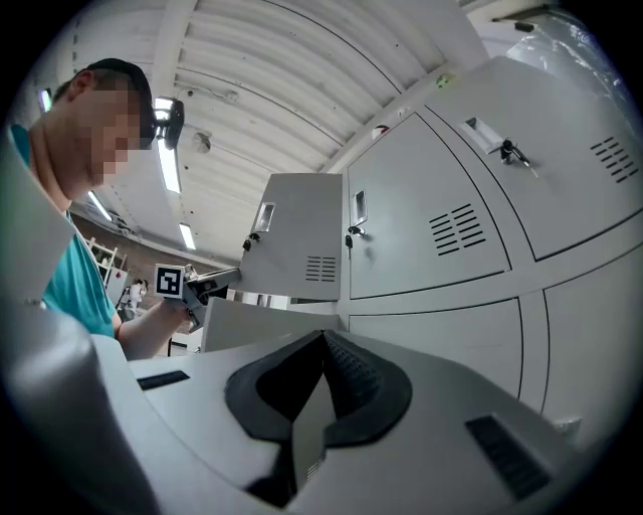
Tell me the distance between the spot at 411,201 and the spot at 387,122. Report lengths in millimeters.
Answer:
roughly 1217mm
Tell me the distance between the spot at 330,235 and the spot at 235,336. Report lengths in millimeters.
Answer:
roughly 313mm
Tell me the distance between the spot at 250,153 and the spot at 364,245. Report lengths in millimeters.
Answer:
roughly 1813mm
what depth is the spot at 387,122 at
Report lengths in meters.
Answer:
roughly 0.916m
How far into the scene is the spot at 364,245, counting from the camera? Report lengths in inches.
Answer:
roughly 12.3in
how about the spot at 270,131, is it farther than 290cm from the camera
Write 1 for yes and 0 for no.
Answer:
0
